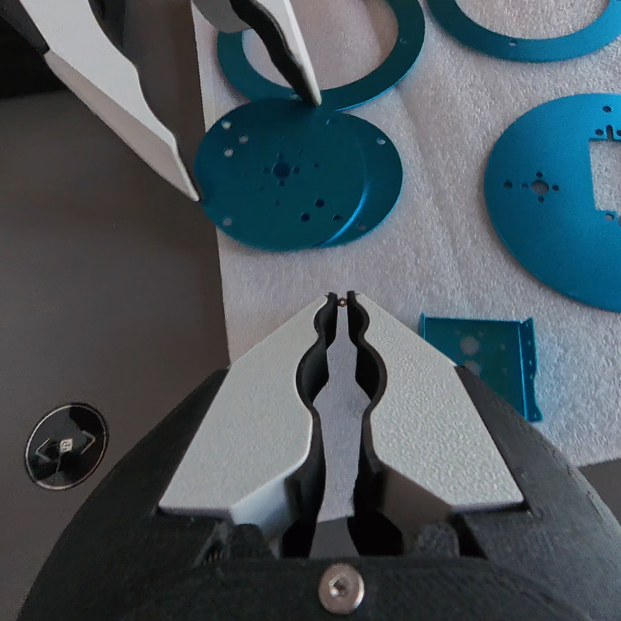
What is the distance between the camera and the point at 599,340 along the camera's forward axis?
14.2 cm

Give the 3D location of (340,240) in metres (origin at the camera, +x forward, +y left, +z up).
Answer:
(0.175, -0.016, 0.031)

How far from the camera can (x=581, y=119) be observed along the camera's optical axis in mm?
179

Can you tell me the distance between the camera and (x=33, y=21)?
13.4 centimetres

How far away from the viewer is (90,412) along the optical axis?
16.9cm

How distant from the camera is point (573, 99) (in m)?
0.184

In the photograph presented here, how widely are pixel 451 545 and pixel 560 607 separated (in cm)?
1.5

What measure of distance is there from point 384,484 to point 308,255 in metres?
0.125

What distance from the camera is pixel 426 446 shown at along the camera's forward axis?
71 mm

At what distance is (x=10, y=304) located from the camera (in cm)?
19.5

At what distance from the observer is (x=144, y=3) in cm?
26.3

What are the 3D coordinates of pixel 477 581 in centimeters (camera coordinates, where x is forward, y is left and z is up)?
(4.7, -2.3, -3.7)

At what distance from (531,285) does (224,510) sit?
152 millimetres

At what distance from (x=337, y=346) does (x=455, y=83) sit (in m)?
0.158

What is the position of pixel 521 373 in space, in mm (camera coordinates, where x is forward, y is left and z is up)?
(140, -86, -26)

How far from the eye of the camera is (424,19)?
217 millimetres
